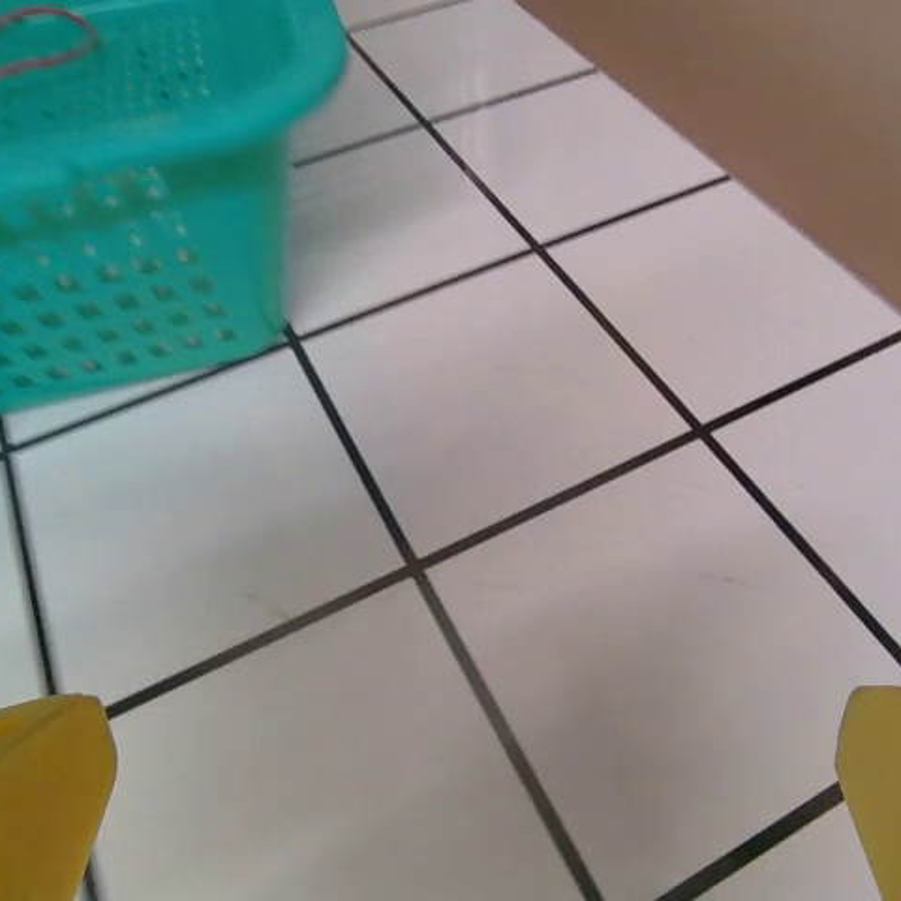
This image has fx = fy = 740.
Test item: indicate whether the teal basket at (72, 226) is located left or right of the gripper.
Hmm, left.
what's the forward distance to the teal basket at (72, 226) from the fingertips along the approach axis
11 cm ahead.
